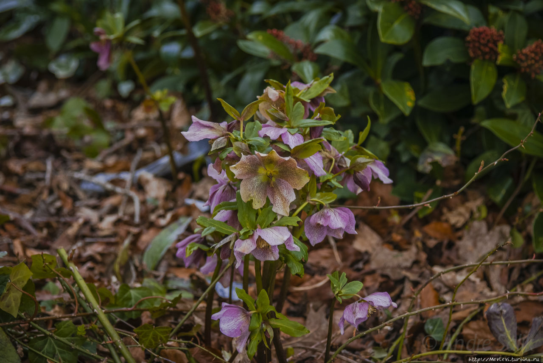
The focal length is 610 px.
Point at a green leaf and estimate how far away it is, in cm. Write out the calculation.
Location: (446, 98)
Endpoints: (417, 103), (469, 94)
Size in the image = √((469 − 417)² + (103 − 94)²) = 53 px
Physical size ≈ 7.4 cm
Distance = focal length × physical size ÷ size in the image = 610 × 7.4 ÷ 53 = 85.2 cm
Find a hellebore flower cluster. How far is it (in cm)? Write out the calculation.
Location: (365, 308)
Endpoints: (337, 323), (390, 296)
Size in the image = √((390 − 337)² + (323 − 296)²) = 59 px
Physical size ≈ 5.2 cm
Distance = focal length × physical size ÷ size in the image = 610 × 5.2 ÷ 59 = 53.8 cm
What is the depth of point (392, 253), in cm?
80.7
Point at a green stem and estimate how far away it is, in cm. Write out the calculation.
Location: (210, 305)
Endpoints: (205, 344), (217, 255)
Size in the image = √((217 − 205)² + (344 − 255)²) = 90 px
Physical size ≈ 9.0 cm
Distance = focal length × physical size ÷ size in the image = 610 × 9.0 ÷ 90 = 61.0 cm
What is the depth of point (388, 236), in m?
0.846
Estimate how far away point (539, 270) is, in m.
0.758
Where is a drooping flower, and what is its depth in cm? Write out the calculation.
Location: (269, 180)
Endpoints: (230, 168), (301, 188)
Size in the image = √((301 − 230)² + (188 − 168)²) = 74 px
Physical size ≈ 6.2 cm
Distance = focal length × physical size ÷ size in the image = 610 × 6.2 ÷ 74 = 51.1 cm
